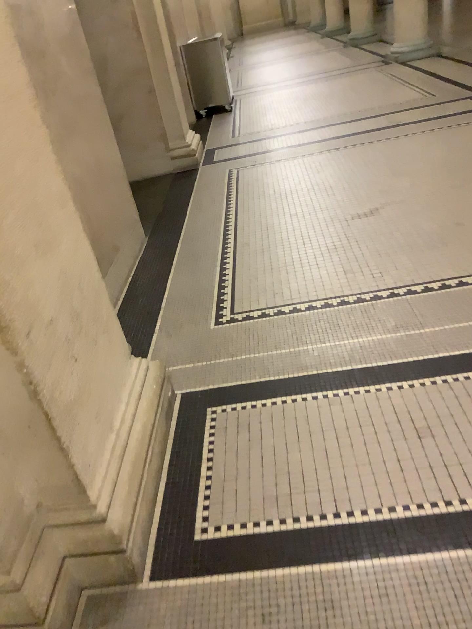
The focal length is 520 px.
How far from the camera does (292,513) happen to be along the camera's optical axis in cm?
156

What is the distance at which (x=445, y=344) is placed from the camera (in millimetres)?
2119

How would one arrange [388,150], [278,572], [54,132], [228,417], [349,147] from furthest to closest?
[349,147]
[388,150]
[54,132]
[228,417]
[278,572]

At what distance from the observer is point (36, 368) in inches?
49.9

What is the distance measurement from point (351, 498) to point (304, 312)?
3.72 ft

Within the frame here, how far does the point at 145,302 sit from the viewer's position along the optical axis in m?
2.97

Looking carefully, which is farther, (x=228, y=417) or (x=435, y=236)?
(x=435, y=236)

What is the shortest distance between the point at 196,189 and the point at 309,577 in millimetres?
3797

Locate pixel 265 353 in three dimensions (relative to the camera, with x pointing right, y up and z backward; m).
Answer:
(0.14, -0.20, -2.31)

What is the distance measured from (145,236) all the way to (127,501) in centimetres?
265

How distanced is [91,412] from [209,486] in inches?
18.9

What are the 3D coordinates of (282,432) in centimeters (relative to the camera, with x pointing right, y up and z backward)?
(17, -45, -187)

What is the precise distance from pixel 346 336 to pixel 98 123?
206cm

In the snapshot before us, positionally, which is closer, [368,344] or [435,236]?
[368,344]

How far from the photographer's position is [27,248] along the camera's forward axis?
1.29 m

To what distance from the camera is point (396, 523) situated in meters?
1.46

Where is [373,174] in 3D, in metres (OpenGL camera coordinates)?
(1.10, 1.06, -4.12)

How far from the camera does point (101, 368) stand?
1656mm

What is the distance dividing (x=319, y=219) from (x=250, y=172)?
1529mm

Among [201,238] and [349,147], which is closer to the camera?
[201,238]

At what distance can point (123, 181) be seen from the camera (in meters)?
3.42

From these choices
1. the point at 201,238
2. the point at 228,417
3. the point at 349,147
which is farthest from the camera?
the point at 349,147

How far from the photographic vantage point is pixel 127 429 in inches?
66.7
